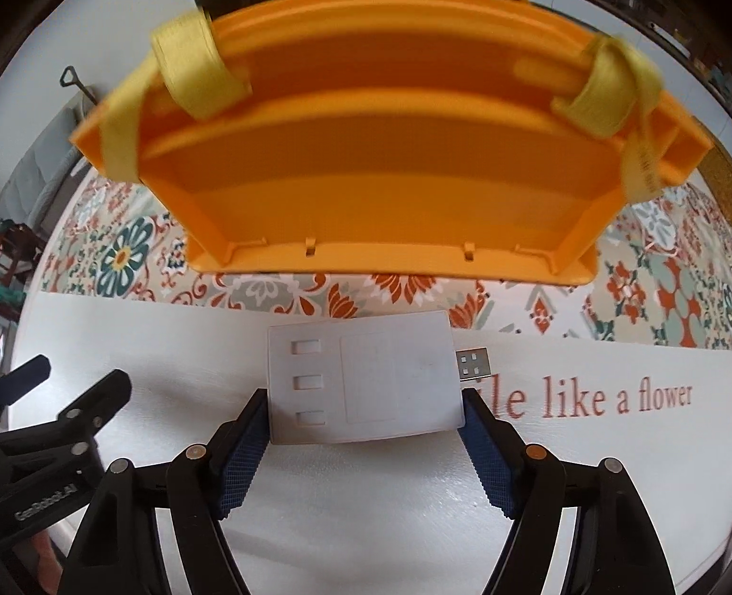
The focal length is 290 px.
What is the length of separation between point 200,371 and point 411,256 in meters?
0.154

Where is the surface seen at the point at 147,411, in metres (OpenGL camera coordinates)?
(-0.160, -0.080, -0.158)

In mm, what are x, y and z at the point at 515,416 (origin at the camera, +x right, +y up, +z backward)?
(86, -66, -141)

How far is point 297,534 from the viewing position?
0.404ft

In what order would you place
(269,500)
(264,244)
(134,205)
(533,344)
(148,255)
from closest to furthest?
1. (269,500)
2. (533,344)
3. (264,244)
4. (148,255)
5. (134,205)

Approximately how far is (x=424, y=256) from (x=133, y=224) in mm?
302

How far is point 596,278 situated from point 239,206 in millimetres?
245

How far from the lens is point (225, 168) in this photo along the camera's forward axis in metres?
0.115

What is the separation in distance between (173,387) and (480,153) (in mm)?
224

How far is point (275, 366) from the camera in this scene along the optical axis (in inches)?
4.33

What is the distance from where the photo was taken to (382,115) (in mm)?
88

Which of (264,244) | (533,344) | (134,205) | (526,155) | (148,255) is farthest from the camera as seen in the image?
(134,205)

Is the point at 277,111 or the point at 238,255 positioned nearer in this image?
the point at 277,111

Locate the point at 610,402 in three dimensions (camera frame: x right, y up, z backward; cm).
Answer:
(16.3, -6.6, -13.5)

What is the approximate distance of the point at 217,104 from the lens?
0.222 feet

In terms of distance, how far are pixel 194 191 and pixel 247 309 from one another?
85 millimetres

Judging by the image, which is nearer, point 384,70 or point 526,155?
point 384,70

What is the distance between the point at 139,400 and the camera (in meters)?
0.162

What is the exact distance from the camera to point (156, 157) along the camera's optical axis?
0.301ft

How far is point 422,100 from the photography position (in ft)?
0.248

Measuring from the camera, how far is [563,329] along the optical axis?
0.158 meters

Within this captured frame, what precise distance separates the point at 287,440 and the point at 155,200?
0.299 metres
